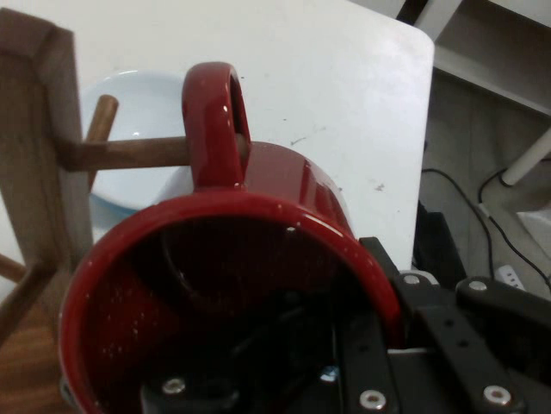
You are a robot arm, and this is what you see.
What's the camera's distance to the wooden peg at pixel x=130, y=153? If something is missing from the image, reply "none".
~17.3 centimeters
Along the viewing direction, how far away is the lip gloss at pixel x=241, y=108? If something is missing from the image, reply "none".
none
